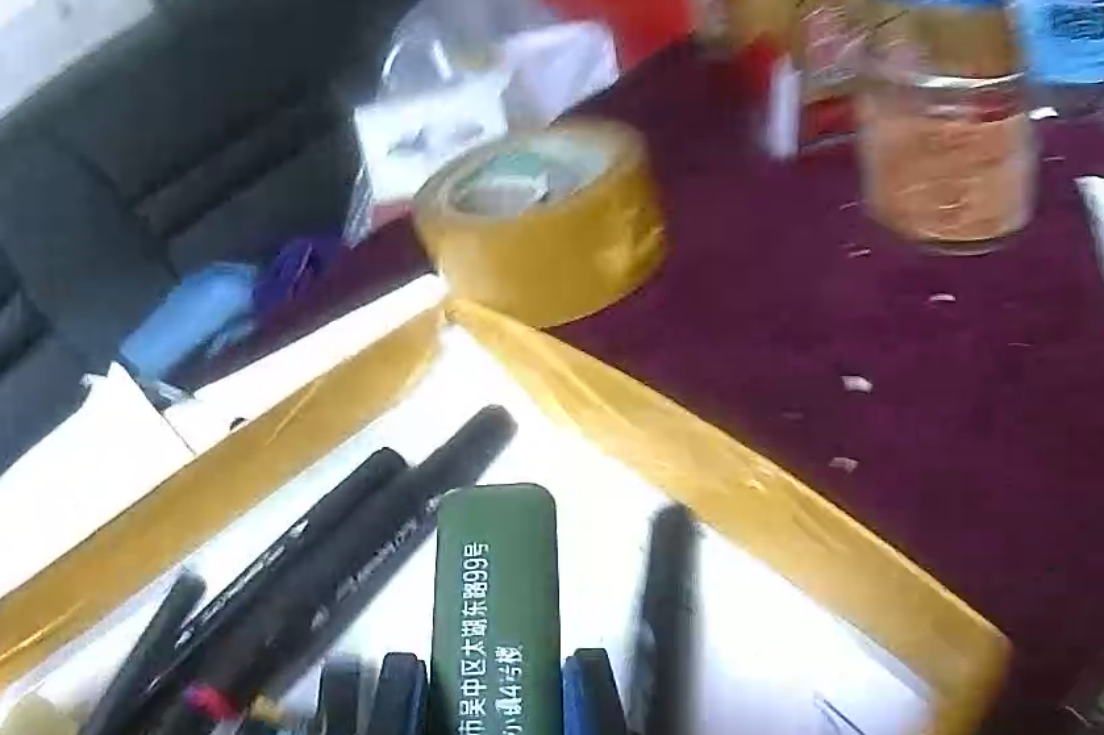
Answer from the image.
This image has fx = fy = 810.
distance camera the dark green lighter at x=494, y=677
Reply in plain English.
Measured from the camera, the dark green lighter at x=494, y=677 is 11.8cm away.
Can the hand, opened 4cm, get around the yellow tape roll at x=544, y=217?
no
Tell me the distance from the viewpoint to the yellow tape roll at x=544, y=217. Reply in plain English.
The depth of the yellow tape roll at x=544, y=217 is 31.4cm.
